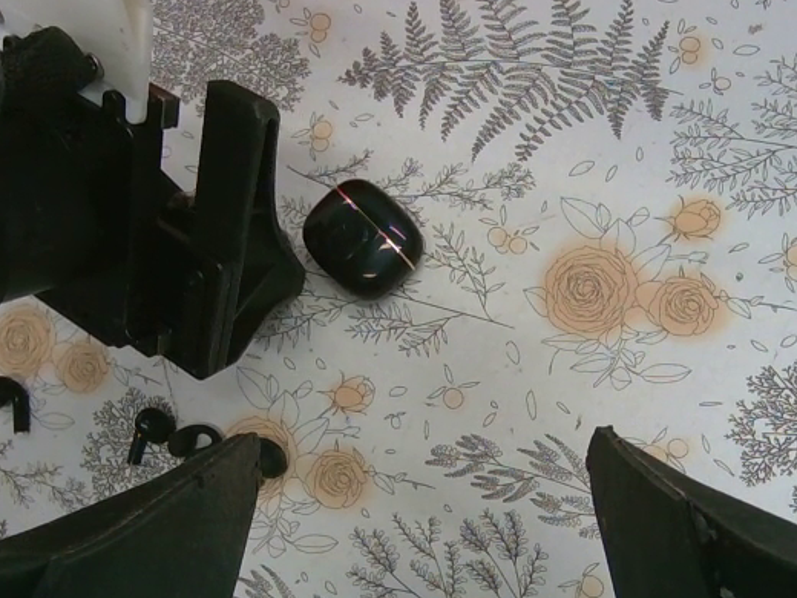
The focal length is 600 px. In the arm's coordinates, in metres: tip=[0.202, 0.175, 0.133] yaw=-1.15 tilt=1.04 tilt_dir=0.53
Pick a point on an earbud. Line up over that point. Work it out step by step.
Earbud: at (5, 393)
Where the gripper would land: (476, 455)
Error right in the picture ≈ -0.237 m
Error up in the picture ≈ 0.029 m
Picture right, in the arm's axes = (cos(yaw), sin(yaw)) = (cos(-1.15), sin(-1.15)) = (0.408, -0.913)
Picture up, in the arm's axes = (-sin(yaw), cos(yaw)) = (0.913, 0.408)
Move = error right × picture right + error up × picture up = -0.237 × (0.408, -0.913) + 0.029 × (0.913, 0.408) = (-0.070, 0.228) m
New position = tip + move = (0.202, 0.175) + (-0.070, 0.228) = (0.132, 0.403) m
Length of the move = √((-0.070)² + 0.228²) = 0.239 m
Lined up before the move (within 0.02 m)? 0.239 ≥ 0.02, so no
